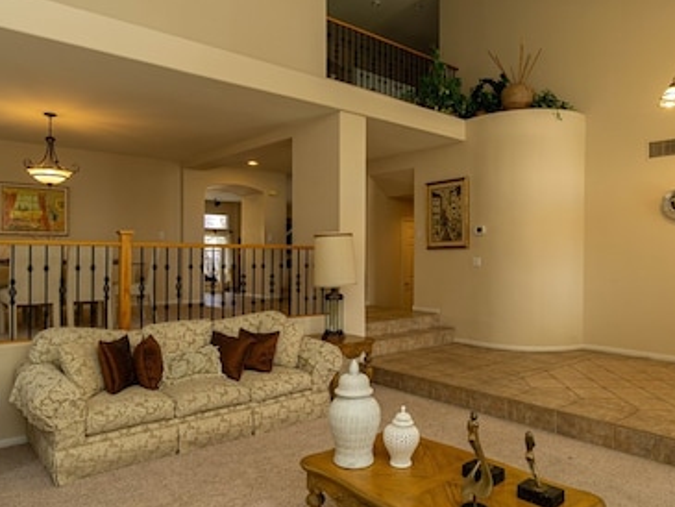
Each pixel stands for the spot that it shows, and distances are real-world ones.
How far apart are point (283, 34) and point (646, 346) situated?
5368 millimetres

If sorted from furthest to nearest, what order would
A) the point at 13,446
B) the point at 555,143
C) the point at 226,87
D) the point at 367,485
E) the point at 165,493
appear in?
the point at 555,143, the point at 226,87, the point at 13,446, the point at 165,493, the point at 367,485

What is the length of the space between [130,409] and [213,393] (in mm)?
580

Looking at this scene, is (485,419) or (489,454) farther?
(485,419)

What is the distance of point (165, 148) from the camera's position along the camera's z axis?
8.40 metres

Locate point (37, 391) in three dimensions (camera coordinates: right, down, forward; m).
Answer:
(-1.81, 0.84, 3.41)

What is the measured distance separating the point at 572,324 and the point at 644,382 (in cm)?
177

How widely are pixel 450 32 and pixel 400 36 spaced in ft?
6.36

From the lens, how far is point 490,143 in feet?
22.3

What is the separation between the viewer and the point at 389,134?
6.88m

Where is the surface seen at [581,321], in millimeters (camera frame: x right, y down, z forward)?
(3172, 873, 6584)

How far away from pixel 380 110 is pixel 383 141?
118cm

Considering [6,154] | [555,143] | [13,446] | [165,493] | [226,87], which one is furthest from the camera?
[6,154]

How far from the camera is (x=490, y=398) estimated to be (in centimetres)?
454

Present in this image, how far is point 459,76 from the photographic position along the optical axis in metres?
8.23

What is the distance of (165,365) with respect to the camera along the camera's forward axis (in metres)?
4.23

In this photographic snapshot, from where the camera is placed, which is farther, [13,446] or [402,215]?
[402,215]

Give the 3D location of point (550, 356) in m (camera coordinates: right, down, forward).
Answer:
(2.58, 1.24, 6.16)

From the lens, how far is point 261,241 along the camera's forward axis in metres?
10.7

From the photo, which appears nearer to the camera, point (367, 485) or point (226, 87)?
point (367, 485)

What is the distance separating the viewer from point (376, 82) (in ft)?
27.6

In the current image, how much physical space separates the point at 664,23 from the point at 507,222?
2.85m

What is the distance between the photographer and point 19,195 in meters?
8.20
